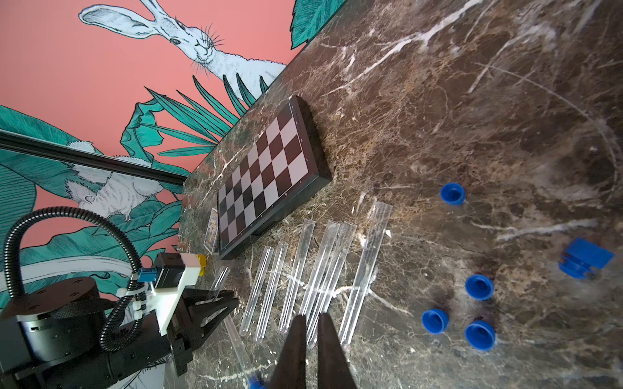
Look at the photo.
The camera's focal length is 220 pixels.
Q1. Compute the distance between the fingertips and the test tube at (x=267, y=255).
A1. ~27.9 cm

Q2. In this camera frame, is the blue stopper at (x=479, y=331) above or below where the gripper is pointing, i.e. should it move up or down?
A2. down

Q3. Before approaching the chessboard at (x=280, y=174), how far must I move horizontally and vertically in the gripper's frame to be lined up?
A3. left 4.5 cm / down 2.6 cm

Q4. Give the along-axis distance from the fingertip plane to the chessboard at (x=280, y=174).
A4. ~24.4 cm

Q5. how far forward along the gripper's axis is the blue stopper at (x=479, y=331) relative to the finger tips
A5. ~3.8 cm

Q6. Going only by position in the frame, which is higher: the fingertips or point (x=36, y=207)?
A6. point (x=36, y=207)

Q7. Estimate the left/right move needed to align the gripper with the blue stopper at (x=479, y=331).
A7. right 12.0 cm

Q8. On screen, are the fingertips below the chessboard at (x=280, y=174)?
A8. yes

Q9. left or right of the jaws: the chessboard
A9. left

